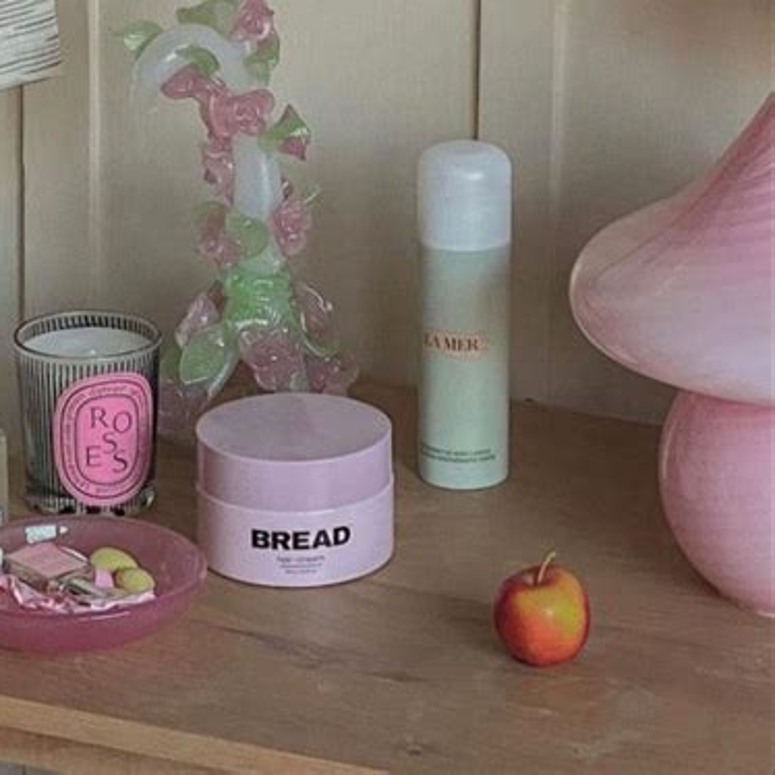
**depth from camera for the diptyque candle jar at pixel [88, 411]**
Roughly 1964 millimetres.

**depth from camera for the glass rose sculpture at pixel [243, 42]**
Roughly 2034 millimetres.

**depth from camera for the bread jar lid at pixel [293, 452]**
Roughly 1912 millimetres.

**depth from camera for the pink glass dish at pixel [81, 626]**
Roughly 1827 millimetres.

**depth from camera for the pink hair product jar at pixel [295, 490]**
Roughly 1893 millimetres.

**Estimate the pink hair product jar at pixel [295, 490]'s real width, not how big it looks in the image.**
Roughly 95 millimetres.

